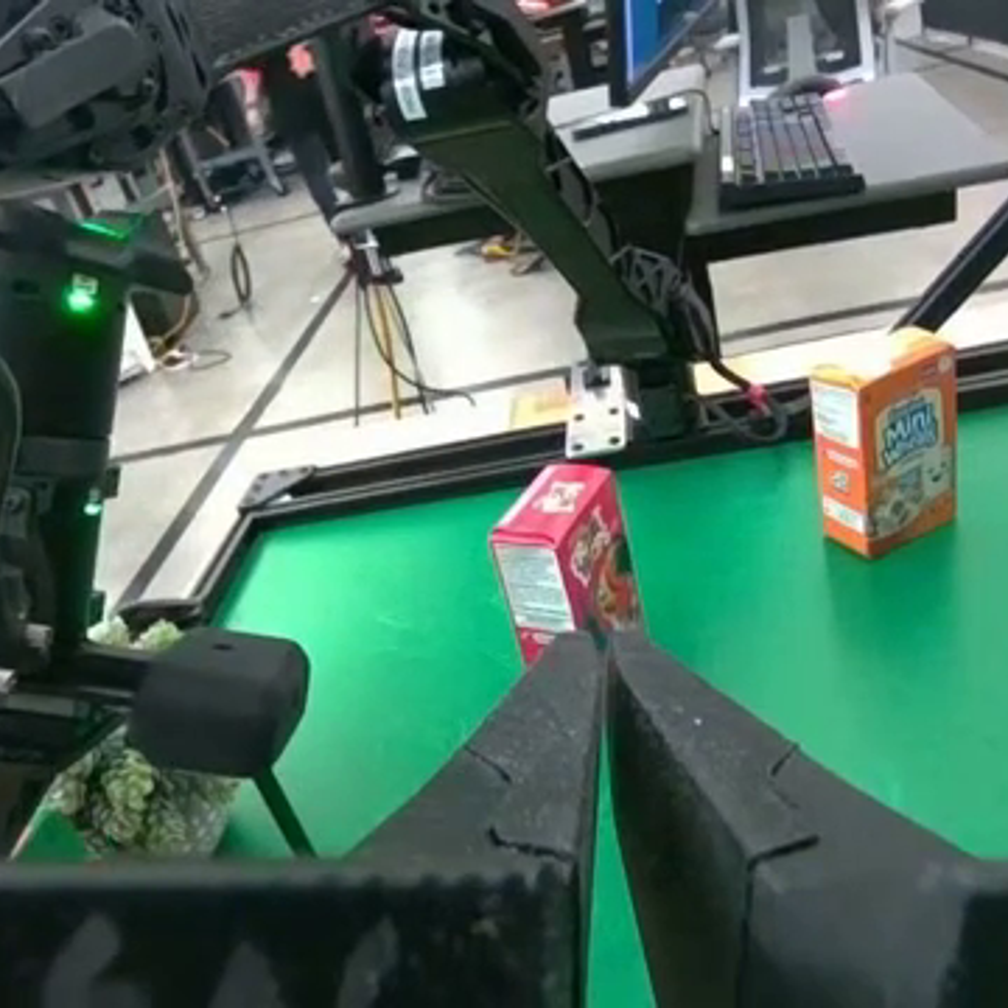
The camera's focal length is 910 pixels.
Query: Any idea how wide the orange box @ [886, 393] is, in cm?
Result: 8.3 centimeters
